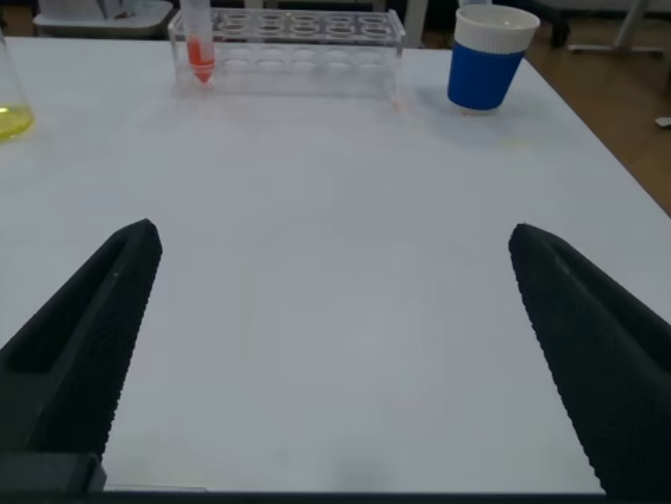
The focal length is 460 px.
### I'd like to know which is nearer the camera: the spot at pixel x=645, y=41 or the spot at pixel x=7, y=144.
That's the spot at pixel x=7, y=144.

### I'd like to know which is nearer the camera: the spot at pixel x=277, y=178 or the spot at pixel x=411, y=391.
That's the spot at pixel x=411, y=391.

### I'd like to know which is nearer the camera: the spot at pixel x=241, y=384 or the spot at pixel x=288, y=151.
That's the spot at pixel x=241, y=384.

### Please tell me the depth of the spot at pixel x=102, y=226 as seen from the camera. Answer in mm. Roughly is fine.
332 millimetres or so.

